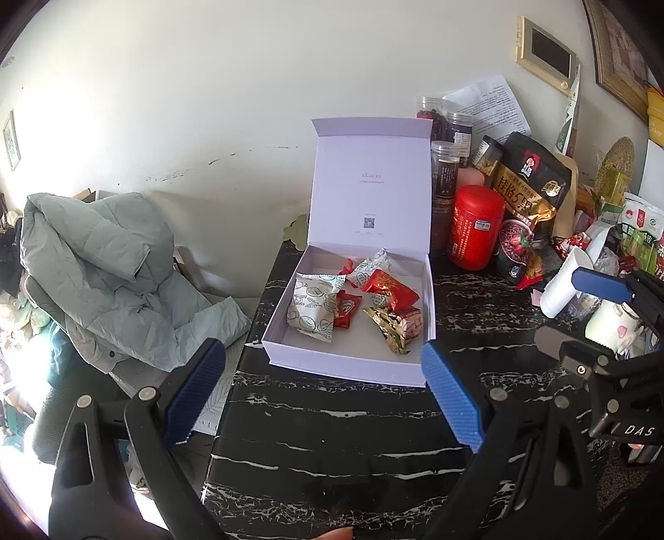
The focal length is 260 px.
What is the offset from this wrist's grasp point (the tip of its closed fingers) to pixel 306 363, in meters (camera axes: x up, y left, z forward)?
(-0.096, 0.023, 0.194)

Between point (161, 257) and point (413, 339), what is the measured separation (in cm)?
75.0

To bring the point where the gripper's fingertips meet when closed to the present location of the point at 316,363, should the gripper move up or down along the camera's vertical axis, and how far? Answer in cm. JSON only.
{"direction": "down", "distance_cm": 9.2}

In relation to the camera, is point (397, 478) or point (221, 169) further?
point (221, 169)

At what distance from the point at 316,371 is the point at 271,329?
86 millimetres

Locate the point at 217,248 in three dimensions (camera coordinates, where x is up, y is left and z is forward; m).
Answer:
(0.059, 0.359, 0.802)

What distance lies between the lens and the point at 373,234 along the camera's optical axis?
448 mm

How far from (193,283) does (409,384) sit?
869 millimetres

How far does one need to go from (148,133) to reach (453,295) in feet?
2.946

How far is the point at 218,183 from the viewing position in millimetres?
654

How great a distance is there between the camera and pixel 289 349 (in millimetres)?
310

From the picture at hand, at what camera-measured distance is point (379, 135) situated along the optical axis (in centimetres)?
44.3

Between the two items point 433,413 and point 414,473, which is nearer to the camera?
point 414,473

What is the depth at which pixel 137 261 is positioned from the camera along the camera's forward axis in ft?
1.820

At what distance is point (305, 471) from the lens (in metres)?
0.228

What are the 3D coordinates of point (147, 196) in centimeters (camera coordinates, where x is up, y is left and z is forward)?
(23.5, 59.6, 68.9)

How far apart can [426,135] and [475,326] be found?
35.5 centimetres

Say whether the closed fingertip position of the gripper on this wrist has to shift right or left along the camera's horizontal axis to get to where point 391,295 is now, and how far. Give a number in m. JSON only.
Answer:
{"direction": "right", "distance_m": 0.093}

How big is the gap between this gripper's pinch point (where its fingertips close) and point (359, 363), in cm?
18.6

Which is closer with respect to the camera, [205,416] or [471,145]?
[471,145]

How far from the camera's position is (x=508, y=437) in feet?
0.144

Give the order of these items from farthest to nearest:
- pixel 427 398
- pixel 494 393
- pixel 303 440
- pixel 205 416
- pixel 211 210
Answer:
pixel 211 210
pixel 205 416
pixel 427 398
pixel 303 440
pixel 494 393

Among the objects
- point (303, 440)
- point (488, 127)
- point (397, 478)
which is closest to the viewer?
point (397, 478)

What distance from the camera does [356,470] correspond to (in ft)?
0.736

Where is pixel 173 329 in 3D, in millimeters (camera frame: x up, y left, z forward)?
(-198, 471, 681)

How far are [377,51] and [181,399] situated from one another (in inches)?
24.85

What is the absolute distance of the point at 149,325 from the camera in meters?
0.565
